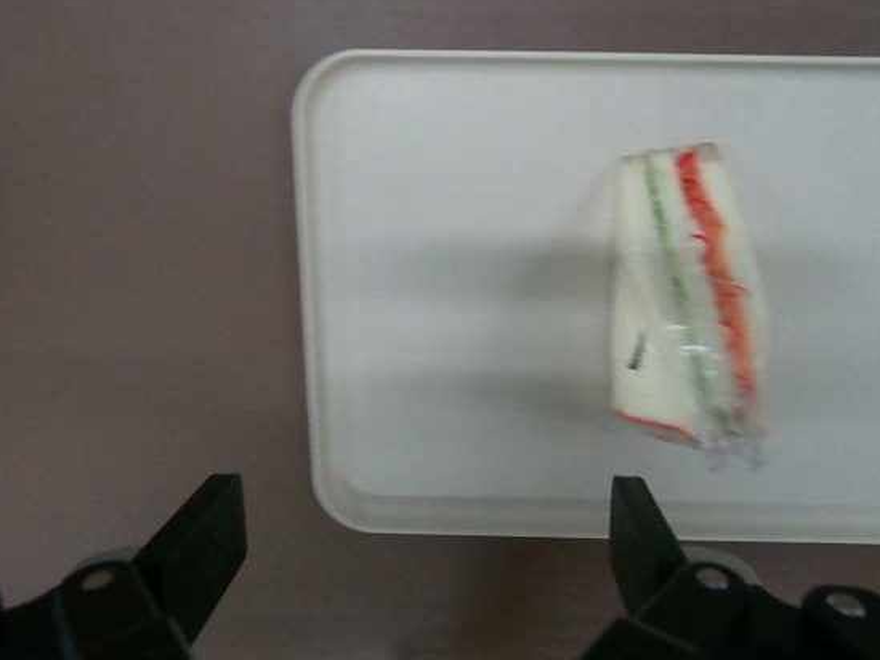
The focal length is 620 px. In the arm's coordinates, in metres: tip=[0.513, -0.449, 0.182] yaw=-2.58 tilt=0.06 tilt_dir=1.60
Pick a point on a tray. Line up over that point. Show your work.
Tray: at (454, 170)
Going straight down, the gripper lands at: (464, 309)
Error right in the image ~ -0.004 m
Error up in the image ~ 0.075 m
Image right, in the arm's axes = (cos(yaw), sin(yaw)) = (cos(-2.58), sin(-2.58)) = (-0.846, -0.533)
Image up, in the arm's axes = (-sin(yaw), cos(yaw)) = (0.533, -0.846)
Move = error right * image right + error up * image up = -0.004 * (-0.846, -0.533) + 0.075 * (0.533, -0.846) = (0.043, -0.061) m
Target = tip + move = (0.513, -0.449) + (0.043, -0.061) = (0.556, -0.510) m
Length of the move = sqrt(0.043**2 + (-0.061)**2) = 0.075 m
Lined up to begin with (within 0.02 m)? 0.075 >= 0.02, so no
